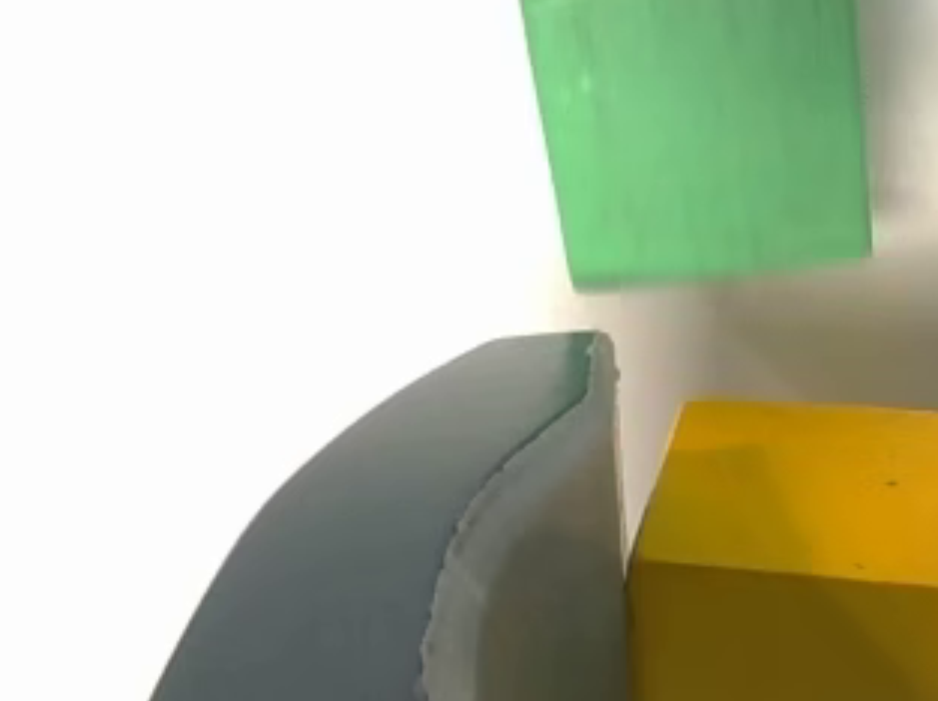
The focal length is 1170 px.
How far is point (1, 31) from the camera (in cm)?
19.0
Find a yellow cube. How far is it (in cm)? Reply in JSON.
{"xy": [810, 576], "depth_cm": 11.8}
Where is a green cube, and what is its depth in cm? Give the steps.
Location: (696, 58)
Edge pixels: (542, 126), (860, 81)
Span in the image = √((860 - 542)² + (126 - 81)²) = 321 px
Actual span ≈ 3.8 cm
Depth = focal length · actual span / span in the image = 1170 · 3.8 / 321 = 13.9 cm
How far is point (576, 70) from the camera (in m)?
0.139
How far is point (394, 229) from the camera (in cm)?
19.6
